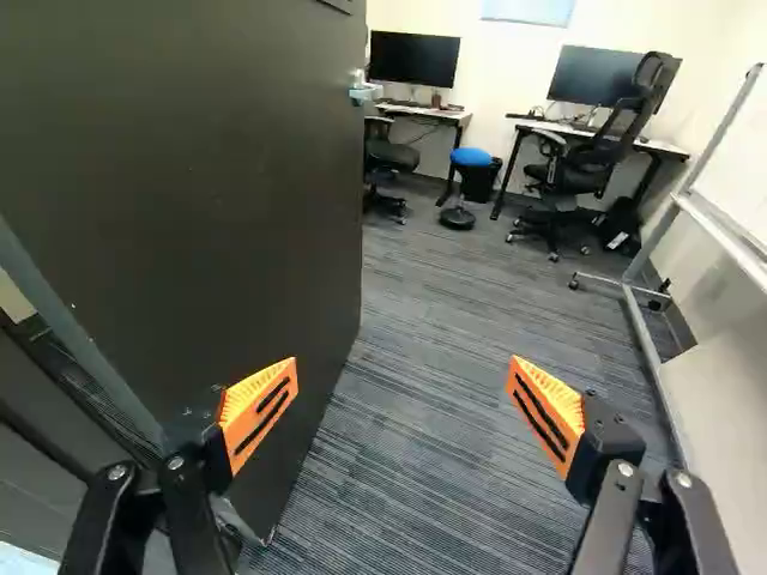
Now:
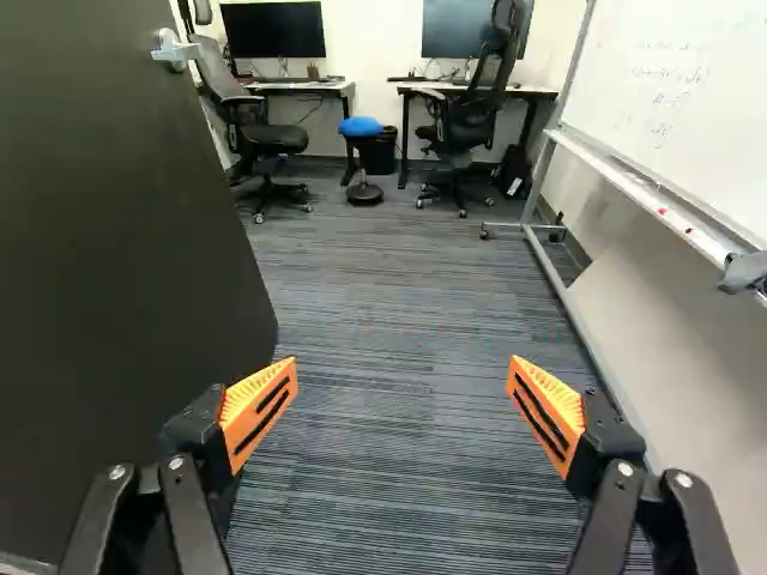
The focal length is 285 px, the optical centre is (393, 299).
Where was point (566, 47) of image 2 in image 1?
[708, 110]
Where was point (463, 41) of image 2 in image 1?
[595, 89]
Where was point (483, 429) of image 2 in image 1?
[540, 483]
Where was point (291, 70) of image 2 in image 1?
[418, 95]
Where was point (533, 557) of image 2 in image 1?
out of view
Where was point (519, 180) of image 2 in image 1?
[625, 235]
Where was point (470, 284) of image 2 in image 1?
[550, 332]
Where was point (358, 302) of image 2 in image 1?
[435, 321]
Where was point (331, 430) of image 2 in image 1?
[392, 434]
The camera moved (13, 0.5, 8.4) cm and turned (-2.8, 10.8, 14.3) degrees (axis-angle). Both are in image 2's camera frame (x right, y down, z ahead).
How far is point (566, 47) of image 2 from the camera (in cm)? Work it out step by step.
In image 1: (708, 110)
Lens distortion: too large to triangulate
Estimated depth ≈ 209.7 cm
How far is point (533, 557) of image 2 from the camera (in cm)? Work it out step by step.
In image 1: out of view, so can't triangulate
Estimated depth ≈ 74.2 cm
